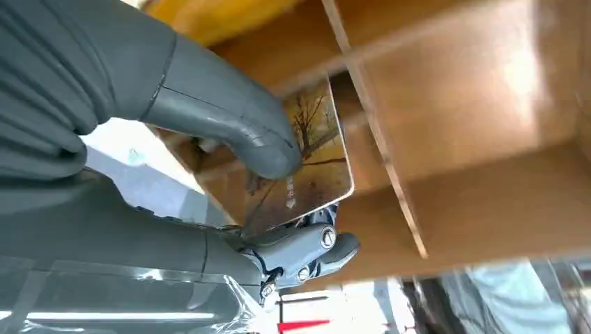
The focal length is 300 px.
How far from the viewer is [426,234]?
0.23 metres

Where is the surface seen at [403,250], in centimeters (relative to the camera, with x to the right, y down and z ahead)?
(8.2, 6.2, 22.9)

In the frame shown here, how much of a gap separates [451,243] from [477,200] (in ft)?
0.12

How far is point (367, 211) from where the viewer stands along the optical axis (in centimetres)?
25.5

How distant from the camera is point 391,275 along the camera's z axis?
0.23 meters

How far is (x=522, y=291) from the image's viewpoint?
48.5 centimetres

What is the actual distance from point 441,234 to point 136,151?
0.25m

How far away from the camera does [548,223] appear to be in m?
0.20

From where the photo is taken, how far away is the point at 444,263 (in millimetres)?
212

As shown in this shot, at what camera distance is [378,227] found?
0.805ft

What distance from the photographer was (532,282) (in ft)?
1.62

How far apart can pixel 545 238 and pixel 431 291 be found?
0.55 m

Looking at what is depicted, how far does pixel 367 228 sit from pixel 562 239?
12.5 cm

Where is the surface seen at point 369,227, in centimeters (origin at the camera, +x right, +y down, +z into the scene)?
(6.1, 4.9, 24.8)
